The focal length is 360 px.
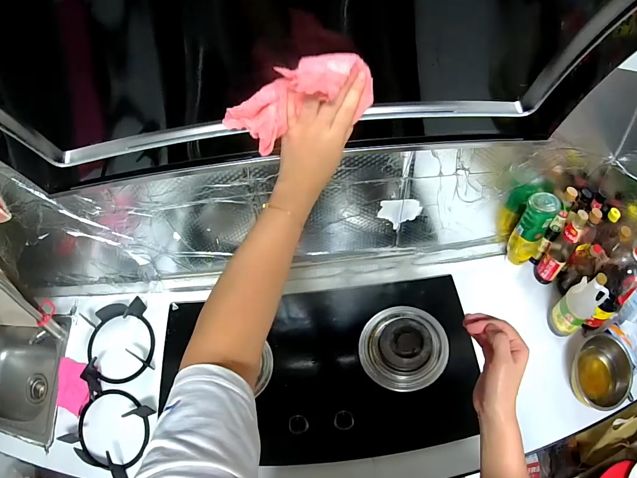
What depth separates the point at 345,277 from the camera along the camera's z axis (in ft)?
2.992

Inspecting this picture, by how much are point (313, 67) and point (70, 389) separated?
92.2 cm

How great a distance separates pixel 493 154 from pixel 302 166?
46.6 centimetres

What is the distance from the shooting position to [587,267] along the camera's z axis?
0.756 m

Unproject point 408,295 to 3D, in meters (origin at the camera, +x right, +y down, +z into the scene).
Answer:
(0.279, 0.175, 1.087)

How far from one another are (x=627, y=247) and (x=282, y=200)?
86.2 centimetres

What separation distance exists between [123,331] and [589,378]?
1.215 meters

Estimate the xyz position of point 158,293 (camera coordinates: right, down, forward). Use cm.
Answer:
(-43.6, 15.3, 91.9)

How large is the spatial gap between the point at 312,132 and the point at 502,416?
39.8 centimetres

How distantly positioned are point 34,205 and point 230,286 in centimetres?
62.7

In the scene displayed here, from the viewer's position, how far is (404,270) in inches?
35.86

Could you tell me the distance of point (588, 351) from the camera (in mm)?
693

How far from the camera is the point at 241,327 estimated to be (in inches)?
13.72

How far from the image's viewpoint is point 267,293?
0.376 metres

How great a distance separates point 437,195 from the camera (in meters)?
0.745

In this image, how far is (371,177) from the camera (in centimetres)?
70.4

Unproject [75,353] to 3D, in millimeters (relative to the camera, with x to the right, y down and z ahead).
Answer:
(-657, 317, 788)

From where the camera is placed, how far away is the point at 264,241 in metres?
0.393
